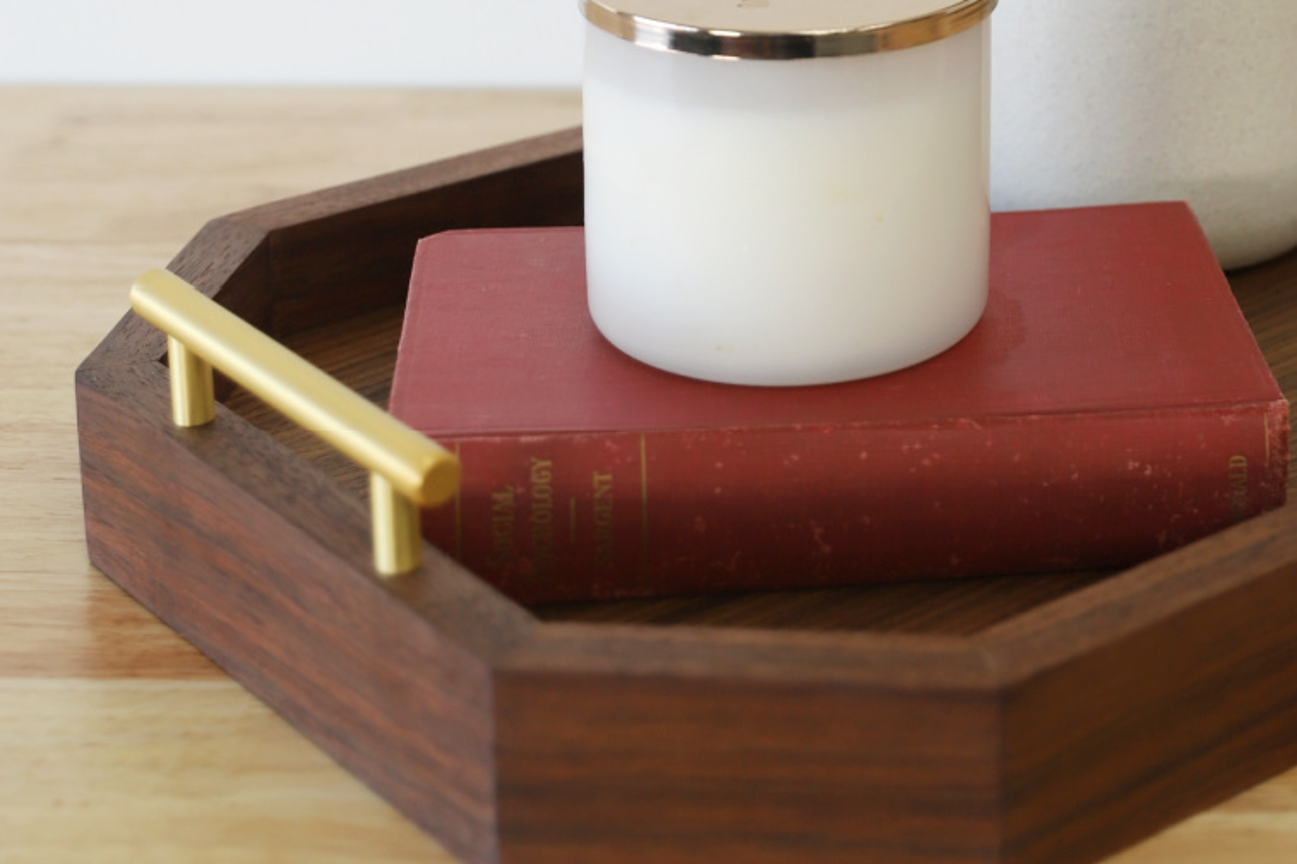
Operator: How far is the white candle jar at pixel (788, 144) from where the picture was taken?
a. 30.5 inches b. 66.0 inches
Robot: a. 30.5 inches
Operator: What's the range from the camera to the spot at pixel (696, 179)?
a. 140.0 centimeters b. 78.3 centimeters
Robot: b. 78.3 centimeters
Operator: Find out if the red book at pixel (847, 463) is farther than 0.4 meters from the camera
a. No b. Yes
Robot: b. Yes
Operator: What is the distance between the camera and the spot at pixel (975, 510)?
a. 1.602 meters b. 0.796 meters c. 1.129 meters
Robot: b. 0.796 meters
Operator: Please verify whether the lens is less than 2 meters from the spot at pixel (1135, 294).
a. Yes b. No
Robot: a. Yes
